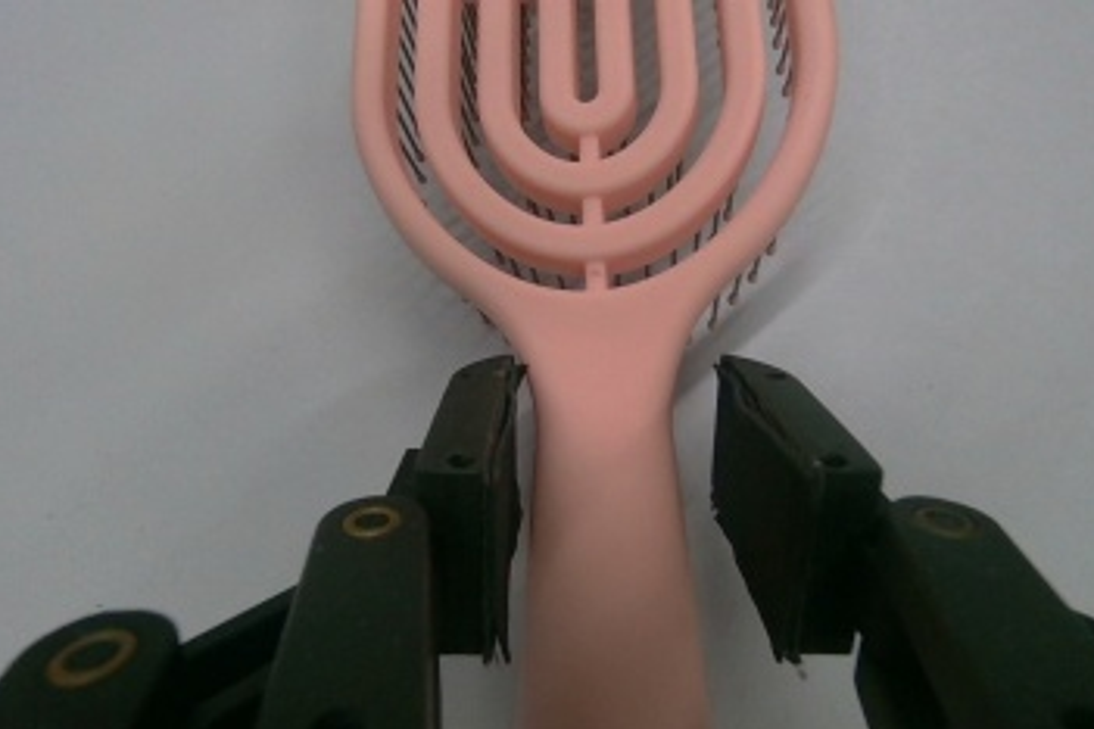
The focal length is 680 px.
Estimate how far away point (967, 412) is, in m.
0.118
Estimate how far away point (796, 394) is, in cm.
8.3
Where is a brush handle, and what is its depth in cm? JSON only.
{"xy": [615, 662], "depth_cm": 7.5}
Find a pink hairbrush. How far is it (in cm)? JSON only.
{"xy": [550, 194], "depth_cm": 8.7}
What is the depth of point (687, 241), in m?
0.096
